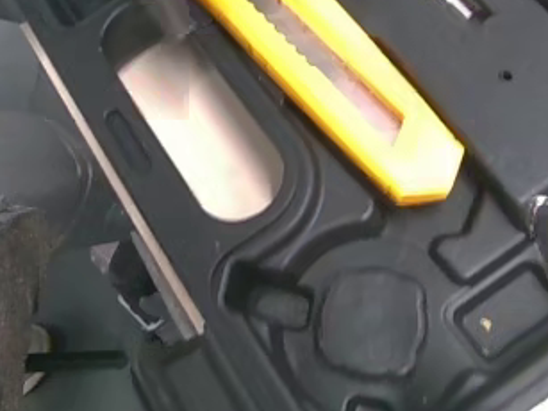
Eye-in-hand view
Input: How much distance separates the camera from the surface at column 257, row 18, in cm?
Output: Its depth is about 20.9cm.
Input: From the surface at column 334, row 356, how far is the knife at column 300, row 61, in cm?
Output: It comes to 8.3cm.
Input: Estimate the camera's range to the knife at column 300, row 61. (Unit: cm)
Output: It's 20.3cm away.
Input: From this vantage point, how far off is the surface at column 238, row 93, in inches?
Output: That's 8.1in.
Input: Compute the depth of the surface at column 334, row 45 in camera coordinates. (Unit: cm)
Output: That's 20.4cm.
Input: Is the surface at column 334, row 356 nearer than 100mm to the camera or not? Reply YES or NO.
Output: NO.
